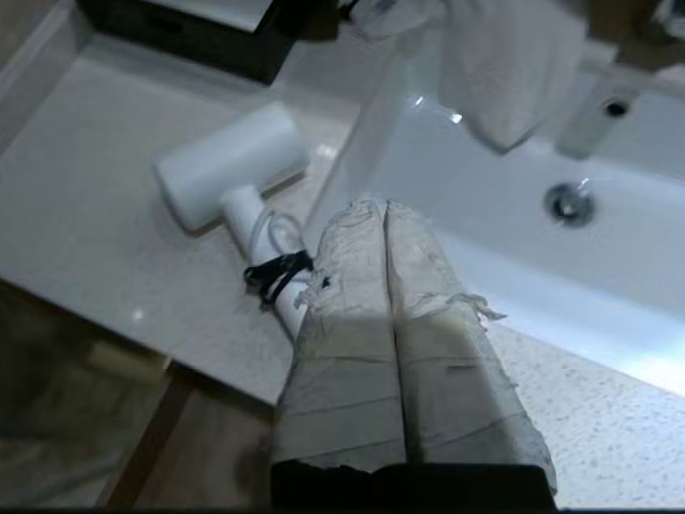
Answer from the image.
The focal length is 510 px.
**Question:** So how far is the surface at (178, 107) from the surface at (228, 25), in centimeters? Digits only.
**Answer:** 10.3

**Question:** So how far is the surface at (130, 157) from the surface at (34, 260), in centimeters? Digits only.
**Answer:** 13.6

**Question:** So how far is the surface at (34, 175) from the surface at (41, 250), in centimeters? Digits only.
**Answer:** 8.9

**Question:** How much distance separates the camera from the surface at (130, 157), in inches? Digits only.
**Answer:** 20.8

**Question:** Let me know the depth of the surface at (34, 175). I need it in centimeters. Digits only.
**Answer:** 52.3

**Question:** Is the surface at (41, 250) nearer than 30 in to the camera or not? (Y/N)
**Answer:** Y.

